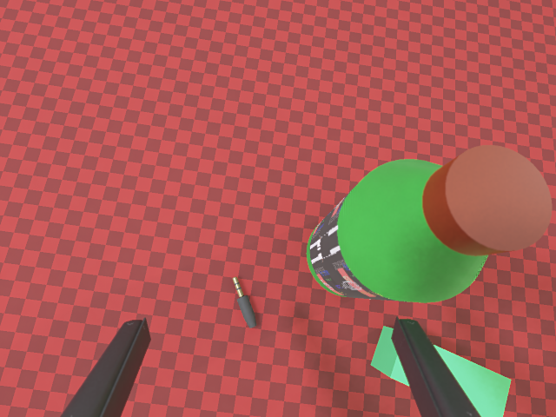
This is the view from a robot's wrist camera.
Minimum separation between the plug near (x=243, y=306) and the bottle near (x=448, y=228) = 46 mm
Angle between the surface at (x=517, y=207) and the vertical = 90 degrees
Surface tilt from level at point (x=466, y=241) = 90 degrees
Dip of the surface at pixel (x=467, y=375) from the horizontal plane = 0 degrees
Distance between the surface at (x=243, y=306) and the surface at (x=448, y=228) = 154 mm
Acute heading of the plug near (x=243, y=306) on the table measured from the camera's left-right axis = 67 degrees
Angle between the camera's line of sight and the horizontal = 76 degrees
